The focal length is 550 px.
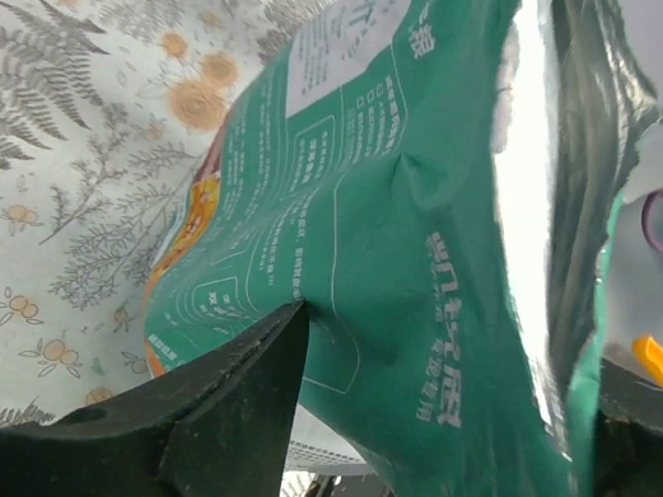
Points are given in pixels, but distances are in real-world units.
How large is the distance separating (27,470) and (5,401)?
0.36 metres

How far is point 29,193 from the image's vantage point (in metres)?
0.40

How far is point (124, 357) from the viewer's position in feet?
1.28

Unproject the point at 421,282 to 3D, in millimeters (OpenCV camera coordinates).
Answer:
(18, 7, 105)

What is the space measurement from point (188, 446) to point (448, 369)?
0.04 m

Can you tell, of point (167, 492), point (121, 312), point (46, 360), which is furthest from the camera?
point (121, 312)

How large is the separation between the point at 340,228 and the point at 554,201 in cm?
6.3

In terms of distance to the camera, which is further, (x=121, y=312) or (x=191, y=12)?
(x=191, y=12)

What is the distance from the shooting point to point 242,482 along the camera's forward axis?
0.10m

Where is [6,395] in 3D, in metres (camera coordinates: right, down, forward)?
(-0.192, 0.089, 0.359)

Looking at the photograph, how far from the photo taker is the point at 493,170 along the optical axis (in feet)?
0.27

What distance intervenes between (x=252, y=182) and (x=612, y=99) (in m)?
0.18

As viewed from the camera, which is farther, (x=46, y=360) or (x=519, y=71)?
(x=46, y=360)

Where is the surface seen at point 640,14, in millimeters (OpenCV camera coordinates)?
(375, -286, 613)

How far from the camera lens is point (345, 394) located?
0.14 metres

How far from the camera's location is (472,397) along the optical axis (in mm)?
88

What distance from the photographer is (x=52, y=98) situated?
0.42 meters

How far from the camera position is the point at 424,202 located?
10.2cm

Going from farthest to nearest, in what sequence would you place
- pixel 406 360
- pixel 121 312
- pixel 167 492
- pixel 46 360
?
pixel 121 312, pixel 46 360, pixel 406 360, pixel 167 492

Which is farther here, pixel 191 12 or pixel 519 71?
pixel 191 12

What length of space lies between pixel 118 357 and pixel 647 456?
0.38 m

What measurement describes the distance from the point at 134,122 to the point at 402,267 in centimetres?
38.1

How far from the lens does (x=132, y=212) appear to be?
42.1cm
